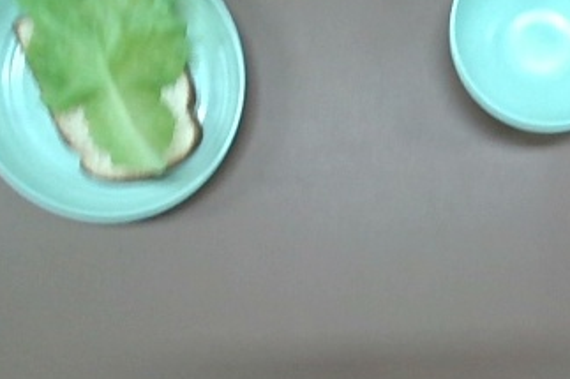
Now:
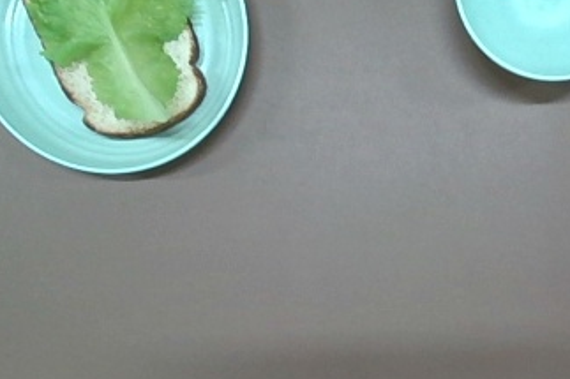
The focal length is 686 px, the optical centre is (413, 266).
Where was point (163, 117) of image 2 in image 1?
[159, 163]
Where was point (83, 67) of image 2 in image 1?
[81, 112]
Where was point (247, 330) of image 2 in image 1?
[244, 374]
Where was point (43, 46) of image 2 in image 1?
[41, 92]
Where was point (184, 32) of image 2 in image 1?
[181, 77]
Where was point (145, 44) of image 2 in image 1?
[142, 91]
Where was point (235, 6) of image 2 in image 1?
[232, 51]
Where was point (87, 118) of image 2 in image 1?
[84, 164]
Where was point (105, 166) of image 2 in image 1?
[101, 213]
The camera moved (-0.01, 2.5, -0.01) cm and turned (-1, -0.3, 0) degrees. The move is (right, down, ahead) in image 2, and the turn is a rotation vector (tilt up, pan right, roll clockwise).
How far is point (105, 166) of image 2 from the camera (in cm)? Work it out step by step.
Same point in image 1: (101, 213)
Lens distortion: small
With the camera's turn undone = (101, 213) rotated by (1, 0.3, 0) degrees = (105, 201)
Shift in y = 201 - 166 = 35 px
Pixels from centre = 201 - 266 = -65 px
Depth = (focal length · move down - pixels from centre · move ahead) / shift = (686 · 2.5 - (-65) · (-0.01)) / 35 = (1715 - 0.65) / 35 = 1714.35 / 35 = 49.0 cm
